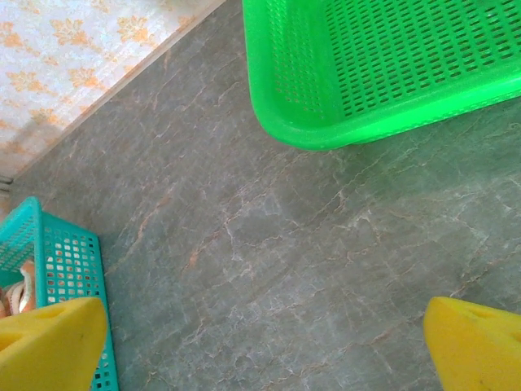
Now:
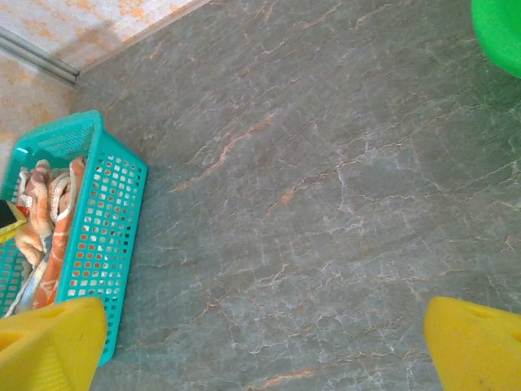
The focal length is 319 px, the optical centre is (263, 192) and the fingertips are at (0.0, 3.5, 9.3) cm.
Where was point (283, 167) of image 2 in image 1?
[186, 233]
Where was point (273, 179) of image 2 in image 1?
[181, 245]
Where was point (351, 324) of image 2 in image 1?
[258, 358]
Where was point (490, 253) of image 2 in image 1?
[339, 269]
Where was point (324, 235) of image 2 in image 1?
[226, 284]
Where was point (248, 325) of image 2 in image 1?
[184, 383]
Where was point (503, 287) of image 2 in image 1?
[353, 294]
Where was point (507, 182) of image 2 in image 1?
[339, 209]
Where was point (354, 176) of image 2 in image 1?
[238, 228]
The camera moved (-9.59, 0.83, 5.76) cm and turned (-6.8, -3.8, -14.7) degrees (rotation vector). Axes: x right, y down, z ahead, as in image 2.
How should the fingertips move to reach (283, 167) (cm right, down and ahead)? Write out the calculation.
Same point in image 1: (186, 233)
Lens distortion: small
Without the rotation = (186, 233) rotated by (6.8, 3.8, 14.7) degrees = (205, 177)
Shift in x = 205 − 283 = -78 px
Pixels from centre = 205 − 263 = -58 px
Depth = (focal length × move right − pixels from centre × move ahead) / shift = (319 × (-9.59) − (-58) × 5.76) / (-78) = (-3059.21 − (-334.08)) / (-78) = -2725.13 / (-78) = 34.9 cm
Right of the camera = (x − centre x) × depth / focal length = (283 − 263) × 34.9 / 319 = 2.2 cm
Down from the camera = (y − centre y) × depth / focal length = (167 − 192) × 34.9 / 319 = -2.7 cm
From the fingertips = (right, down, depth) − fingertips = (2.2, -2.7, 34.9) − (0.0, 3.5, 9.3) = (2.2, -6.2, 25.6) cm
Between the fingers? no
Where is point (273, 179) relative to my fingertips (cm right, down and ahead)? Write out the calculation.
Same point in image 1: (181, 245)
Lens distortion: small
Without the rotation = (181, 245) rotated by (6.8, 3.8, 14.7) degrees = (198, 187)
Shift in x = 198 − 273 = -75 px
Pixels from centre = 198 − 263 = -65 px
Depth = (focal length × move right − pixels from centre × move ahead) / shift = (319 × (-9.59) − (-65) × 5.76) / (-75) = (-3059.21 − (-374.4)) / (-75) = -2684.81 / (-75) = 35.8 cm
Right of the camera = (x − centre x) × depth / focal length = (273 − 263) × 35.8 / 319 = 1.1 cm
Down from the camera = (y − centre y) × depth / focal length = (179 − 192) × 35.8 / 319 = -1.5 cm
From the fingertips = (right, down, depth) − fingertips = (1.1, -1.5, 35.8) − (0.0, 3.5, 9.3) = (1.1, -5.0, 26.5) cm
Between the fingers? no
